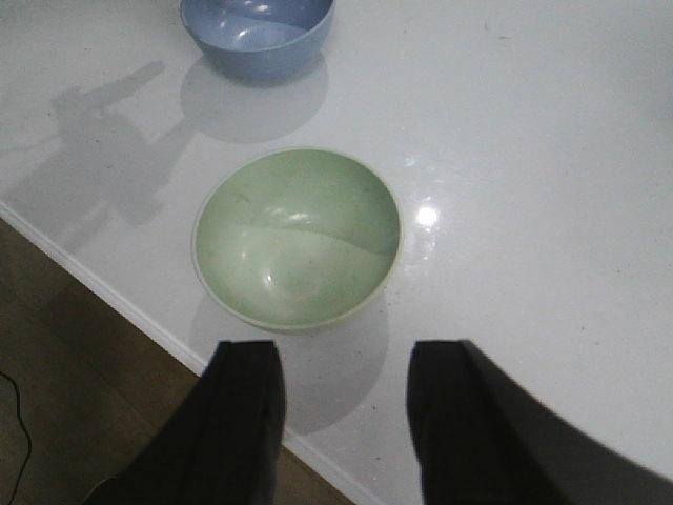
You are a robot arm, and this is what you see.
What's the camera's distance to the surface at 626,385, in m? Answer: 0.326 m.
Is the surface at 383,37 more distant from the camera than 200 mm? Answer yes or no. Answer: Yes.
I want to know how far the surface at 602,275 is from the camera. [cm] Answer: 36.3 cm.
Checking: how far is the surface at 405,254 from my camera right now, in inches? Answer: 14.9 in.
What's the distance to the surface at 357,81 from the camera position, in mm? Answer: 472 mm.
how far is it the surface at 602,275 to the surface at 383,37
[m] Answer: 0.293 m.
